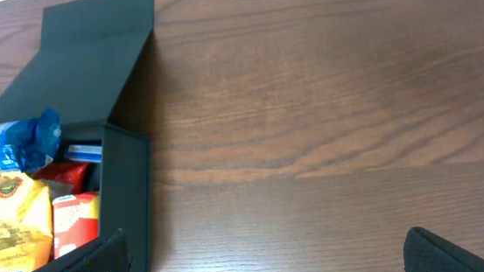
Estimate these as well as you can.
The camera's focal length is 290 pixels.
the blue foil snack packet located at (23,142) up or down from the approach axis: Down
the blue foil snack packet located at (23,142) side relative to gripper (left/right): Left
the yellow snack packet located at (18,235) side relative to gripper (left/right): Left
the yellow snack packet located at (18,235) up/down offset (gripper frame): 5.9 inches down
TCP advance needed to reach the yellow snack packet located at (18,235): 6.7 inches
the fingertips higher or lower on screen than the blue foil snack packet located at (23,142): Lower
